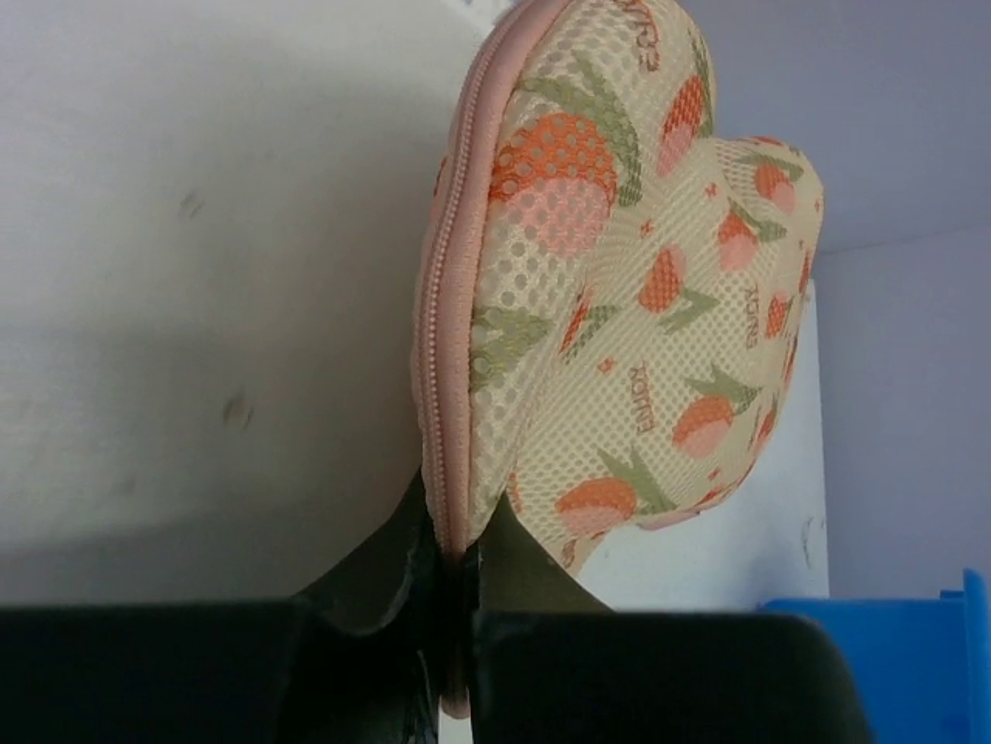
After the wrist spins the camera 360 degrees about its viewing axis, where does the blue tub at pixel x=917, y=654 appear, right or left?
Right
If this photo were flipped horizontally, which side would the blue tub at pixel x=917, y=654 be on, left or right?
Left
